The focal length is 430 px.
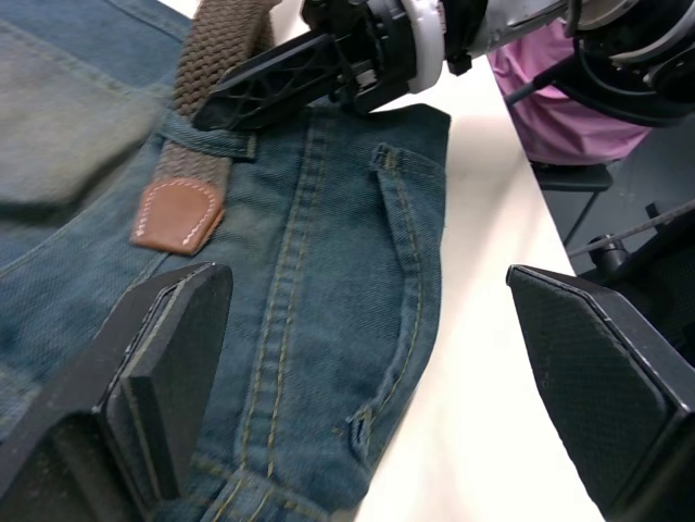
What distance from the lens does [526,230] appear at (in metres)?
0.260

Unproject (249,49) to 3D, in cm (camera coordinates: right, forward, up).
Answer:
(-5.3, 22.9, 11.3)

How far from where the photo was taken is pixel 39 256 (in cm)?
16.8

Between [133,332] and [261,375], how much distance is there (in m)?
0.101

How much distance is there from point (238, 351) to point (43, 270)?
8.2 cm

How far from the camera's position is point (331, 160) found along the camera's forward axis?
221mm

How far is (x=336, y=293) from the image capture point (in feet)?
0.614

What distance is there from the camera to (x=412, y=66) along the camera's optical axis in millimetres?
203

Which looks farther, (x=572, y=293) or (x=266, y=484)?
(x=266, y=484)

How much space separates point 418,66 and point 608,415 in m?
0.180

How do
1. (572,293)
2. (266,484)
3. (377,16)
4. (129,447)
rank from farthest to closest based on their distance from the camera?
(377,16) → (266,484) → (572,293) → (129,447)

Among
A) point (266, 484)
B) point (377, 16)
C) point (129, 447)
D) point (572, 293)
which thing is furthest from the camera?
point (377, 16)

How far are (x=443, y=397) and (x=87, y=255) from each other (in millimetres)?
160

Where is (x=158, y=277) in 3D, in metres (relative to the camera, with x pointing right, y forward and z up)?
(-0.034, 0.077, -0.003)

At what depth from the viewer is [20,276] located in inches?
6.31

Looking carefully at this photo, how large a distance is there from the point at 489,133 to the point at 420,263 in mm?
160

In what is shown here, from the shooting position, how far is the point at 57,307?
0.516 feet

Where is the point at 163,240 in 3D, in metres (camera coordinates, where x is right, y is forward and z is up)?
(-0.079, 0.182, 0.008)

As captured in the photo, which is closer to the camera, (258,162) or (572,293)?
(572,293)

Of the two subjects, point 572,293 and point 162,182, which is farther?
point 162,182

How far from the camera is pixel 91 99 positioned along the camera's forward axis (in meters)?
0.226

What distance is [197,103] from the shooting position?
21.9cm

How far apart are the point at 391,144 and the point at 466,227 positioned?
64mm
